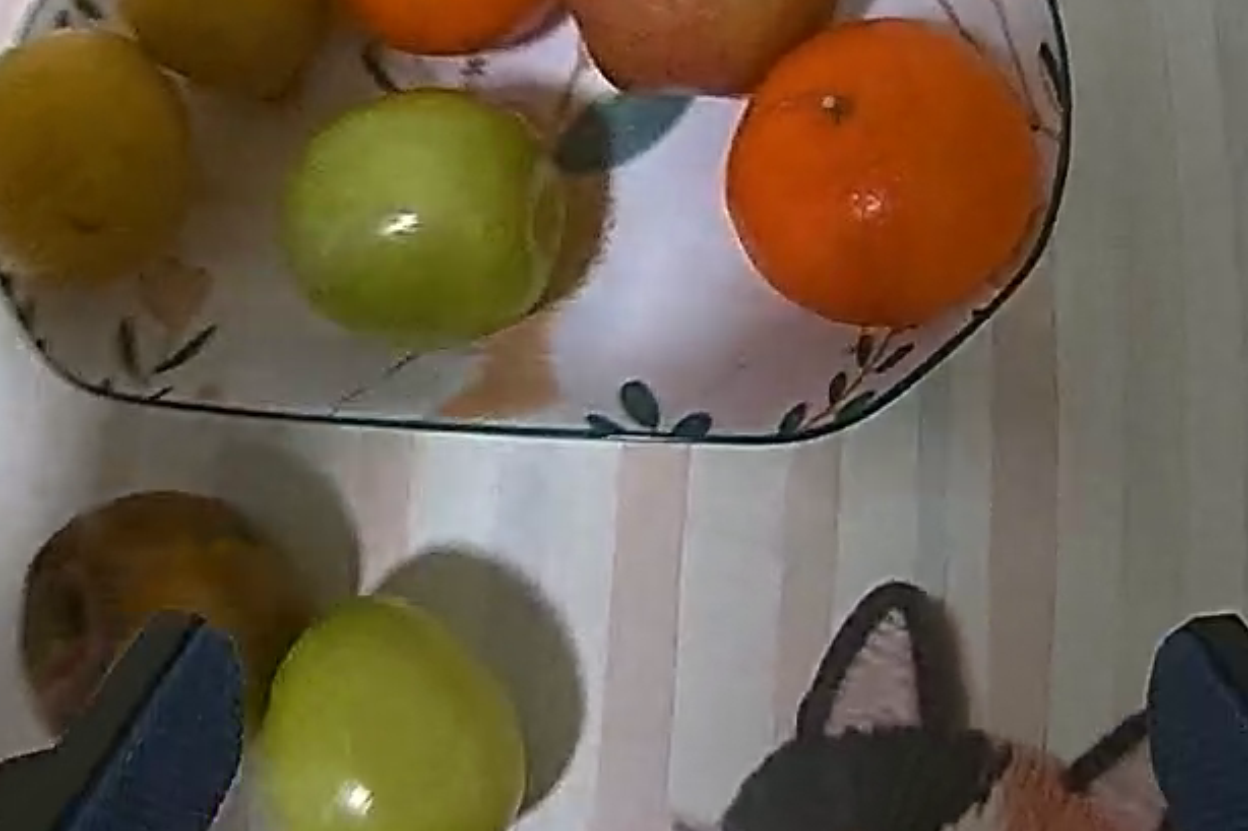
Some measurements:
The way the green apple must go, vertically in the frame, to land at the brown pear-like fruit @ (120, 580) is down.
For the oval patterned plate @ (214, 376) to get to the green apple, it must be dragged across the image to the right.
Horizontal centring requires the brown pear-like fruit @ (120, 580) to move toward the right.
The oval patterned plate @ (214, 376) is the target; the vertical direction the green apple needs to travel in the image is down.
